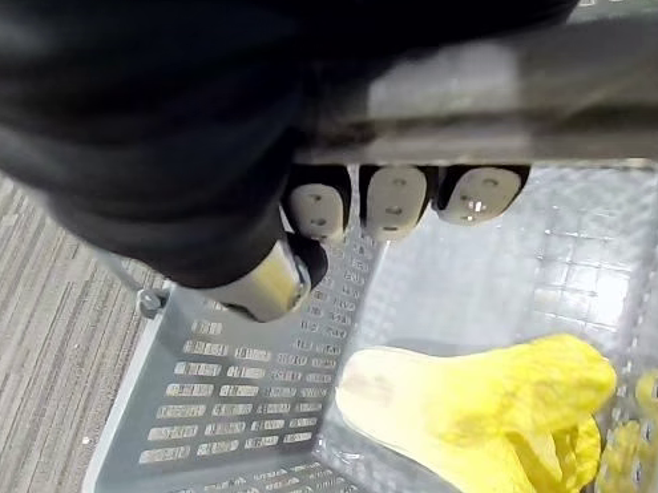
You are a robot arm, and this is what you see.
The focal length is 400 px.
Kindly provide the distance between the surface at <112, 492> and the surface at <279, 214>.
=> 9.6 inches
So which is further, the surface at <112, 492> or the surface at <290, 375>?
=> the surface at <290, 375>
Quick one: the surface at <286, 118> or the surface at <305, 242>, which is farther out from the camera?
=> the surface at <305, 242>
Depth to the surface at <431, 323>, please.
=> 13.8 inches
